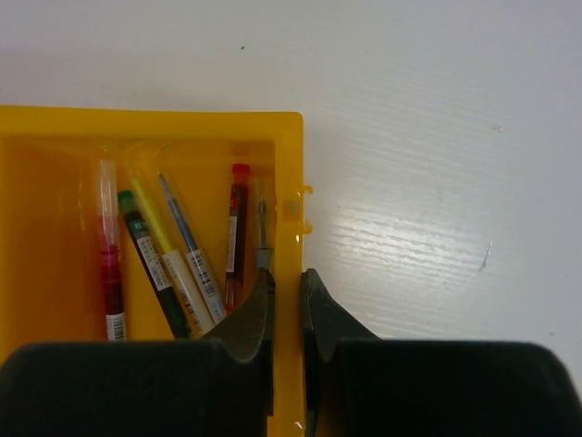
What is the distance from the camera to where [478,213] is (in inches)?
7.92

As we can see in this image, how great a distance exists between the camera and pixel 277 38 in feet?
0.659

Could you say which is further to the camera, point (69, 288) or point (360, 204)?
point (360, 204)

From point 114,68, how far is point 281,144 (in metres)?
0.133

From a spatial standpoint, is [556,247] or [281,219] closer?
[281,219]

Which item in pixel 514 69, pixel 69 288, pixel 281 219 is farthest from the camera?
pixel 514 69

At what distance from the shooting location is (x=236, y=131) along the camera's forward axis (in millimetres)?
132

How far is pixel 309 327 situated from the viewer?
8.7 cm

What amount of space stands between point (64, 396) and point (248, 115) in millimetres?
113

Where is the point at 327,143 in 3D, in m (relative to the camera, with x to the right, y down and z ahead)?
(0.020, -0.041, 0.202)

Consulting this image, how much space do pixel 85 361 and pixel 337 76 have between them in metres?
0.196

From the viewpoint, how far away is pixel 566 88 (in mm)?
198

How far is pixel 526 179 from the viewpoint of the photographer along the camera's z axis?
200 mm

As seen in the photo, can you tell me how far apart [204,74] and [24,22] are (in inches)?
4.14

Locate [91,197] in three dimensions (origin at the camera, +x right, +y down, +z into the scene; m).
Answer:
(-0.102, -0.011, 0.185)

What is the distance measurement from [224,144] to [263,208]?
0.057 meters

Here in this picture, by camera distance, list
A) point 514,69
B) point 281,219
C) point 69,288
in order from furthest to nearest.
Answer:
point 514,69 > point 69,288 > point 281,219

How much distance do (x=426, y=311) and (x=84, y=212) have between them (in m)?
0.190

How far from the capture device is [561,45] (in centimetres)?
19.7

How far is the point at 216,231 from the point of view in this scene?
20.0cm

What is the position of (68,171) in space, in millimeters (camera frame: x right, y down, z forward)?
(-105, -22, 171)

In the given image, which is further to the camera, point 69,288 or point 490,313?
point 490,313

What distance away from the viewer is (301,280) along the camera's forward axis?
127mm
